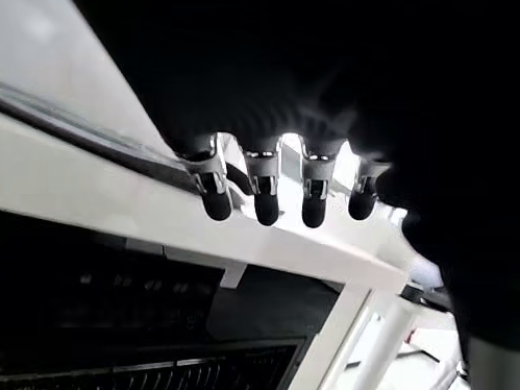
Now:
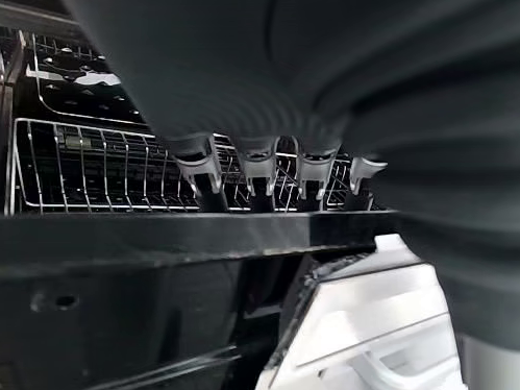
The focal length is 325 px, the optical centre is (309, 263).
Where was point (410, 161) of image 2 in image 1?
on the gripper
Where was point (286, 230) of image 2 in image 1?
moved
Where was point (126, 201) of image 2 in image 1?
out of view
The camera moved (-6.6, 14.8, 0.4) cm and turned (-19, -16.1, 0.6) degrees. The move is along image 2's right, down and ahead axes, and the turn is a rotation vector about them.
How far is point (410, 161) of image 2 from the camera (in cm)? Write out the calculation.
Match in image 1: it moves with the camera, so can't triangulate
Estimated depth ≈ 6.6 cm
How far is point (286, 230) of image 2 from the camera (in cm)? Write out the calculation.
Match in image 1: it moved, so can't triangulate
Estimated depth ≈ 9.5 cm
